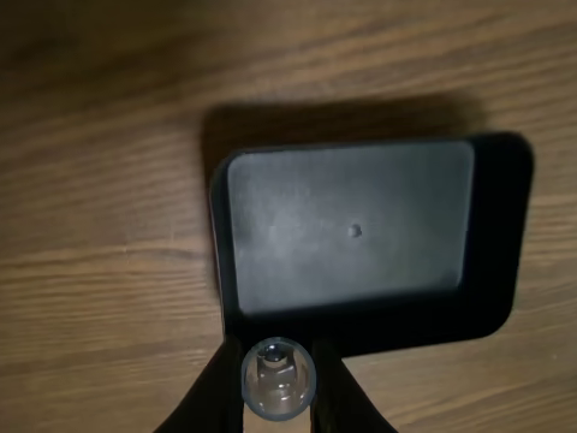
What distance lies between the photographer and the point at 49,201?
22.2cm

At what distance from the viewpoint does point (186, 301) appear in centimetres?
25.5

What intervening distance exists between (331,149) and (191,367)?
0.177 m

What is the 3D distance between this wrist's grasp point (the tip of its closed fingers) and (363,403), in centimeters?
3.3

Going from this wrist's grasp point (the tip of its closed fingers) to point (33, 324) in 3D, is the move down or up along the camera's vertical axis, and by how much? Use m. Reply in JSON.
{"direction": "down", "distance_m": 0.033}

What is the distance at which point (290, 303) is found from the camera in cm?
26.7

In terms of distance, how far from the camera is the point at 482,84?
9.86 inches

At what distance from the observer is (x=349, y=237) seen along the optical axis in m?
0.261

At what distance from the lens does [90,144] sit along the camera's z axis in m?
0.218

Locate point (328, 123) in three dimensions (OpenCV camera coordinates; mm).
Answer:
(24, -57, 238)

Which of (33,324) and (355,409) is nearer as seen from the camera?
(355,409)

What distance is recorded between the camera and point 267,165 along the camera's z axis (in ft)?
0.776

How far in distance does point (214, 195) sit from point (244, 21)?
99 mm

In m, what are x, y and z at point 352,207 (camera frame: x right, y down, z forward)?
(0.042, -0.006, 0.256)

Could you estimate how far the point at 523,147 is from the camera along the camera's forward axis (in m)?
0.219

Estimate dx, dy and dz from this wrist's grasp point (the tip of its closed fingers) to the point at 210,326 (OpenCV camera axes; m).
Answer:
(-0.050, 0.039, 0.167)

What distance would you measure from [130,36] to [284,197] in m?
0.125

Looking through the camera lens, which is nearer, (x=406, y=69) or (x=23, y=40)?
(x=23, y=40)

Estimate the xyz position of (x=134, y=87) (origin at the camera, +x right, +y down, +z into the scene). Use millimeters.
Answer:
(-86, -72, 213)

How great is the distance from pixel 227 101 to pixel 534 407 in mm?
366

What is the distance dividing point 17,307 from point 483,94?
1.066ft

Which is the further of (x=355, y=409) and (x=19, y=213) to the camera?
(x=19, y=213)

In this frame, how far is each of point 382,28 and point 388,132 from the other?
0.200 ft

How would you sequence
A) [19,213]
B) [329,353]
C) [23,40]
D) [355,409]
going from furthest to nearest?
[19,213] > [23,40] > [329,353] > [355,409]

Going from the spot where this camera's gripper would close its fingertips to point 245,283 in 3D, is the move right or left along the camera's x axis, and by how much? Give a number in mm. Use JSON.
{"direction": "left", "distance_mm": 25}

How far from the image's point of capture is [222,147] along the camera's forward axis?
0.757 feet

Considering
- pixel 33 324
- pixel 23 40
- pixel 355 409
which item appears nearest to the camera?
pixel 355 409
